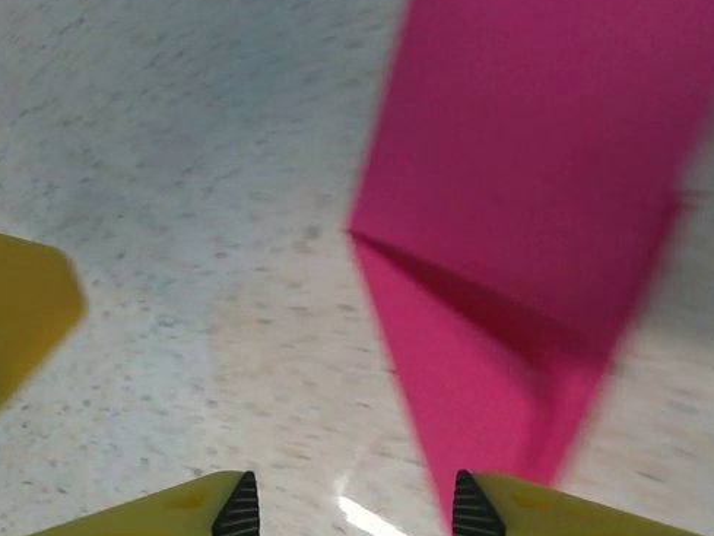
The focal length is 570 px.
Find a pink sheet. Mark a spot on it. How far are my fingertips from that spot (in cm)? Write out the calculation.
Where the fingertips would meet: pixel (356, 500), depth ≈ 9.3 cm
Pink sheet: pixel (565, 62), depth ≈ 16.6 cm
Forward = object depth − fingertip depth = 16.6 − 9.3 = 7.3 cm
Right of the fingertips ≈ 6.2 cm
Down from the fingertips ≈ -10.0 cm
Distance = √(forward² + right² + down²) = √(7.3² + 6.2² + (-10.0)²) = 13.8 cm
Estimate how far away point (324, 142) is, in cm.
20.2
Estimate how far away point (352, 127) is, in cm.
19.7
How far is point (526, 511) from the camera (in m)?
0.073
